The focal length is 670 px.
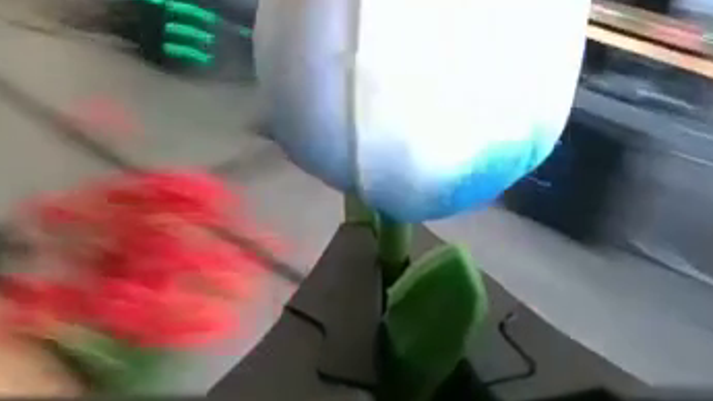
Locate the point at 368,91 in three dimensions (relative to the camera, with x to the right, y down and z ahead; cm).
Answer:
(0.1, -1.4, 8.4)

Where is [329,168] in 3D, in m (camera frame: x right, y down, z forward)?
(-0.004, -0.004, 0.090)

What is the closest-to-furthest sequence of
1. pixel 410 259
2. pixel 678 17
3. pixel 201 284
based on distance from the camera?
pixel 410 259 → pixel 201 284 → pixel 678 17

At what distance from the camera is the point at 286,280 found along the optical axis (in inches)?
91.48

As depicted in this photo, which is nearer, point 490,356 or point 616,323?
point 490,356

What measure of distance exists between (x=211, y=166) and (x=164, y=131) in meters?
0.351

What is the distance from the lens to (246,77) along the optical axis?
3.752m

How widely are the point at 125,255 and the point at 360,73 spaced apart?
0.372 meters

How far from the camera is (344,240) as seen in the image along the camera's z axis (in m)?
0.099

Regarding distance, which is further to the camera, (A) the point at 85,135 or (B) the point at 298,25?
(A) the point at 85,135

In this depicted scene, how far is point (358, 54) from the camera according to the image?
82mm

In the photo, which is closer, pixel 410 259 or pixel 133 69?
pixel 410 259

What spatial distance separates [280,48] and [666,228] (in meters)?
3.244

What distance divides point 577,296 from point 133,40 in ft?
8.968

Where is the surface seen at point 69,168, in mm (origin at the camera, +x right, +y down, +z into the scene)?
(-1143, -126, 2581)

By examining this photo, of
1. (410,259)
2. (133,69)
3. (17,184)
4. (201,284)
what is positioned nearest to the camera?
(410,259)

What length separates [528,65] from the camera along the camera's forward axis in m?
0.087

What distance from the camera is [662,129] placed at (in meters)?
2.938

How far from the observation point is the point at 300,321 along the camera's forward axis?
7.3 centimetres

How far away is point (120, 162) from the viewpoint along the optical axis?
8.876ft

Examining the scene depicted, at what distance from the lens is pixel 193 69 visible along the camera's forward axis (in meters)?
3.661

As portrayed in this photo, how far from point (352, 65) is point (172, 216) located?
1.248 feet

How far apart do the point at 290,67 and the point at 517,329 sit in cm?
4.2
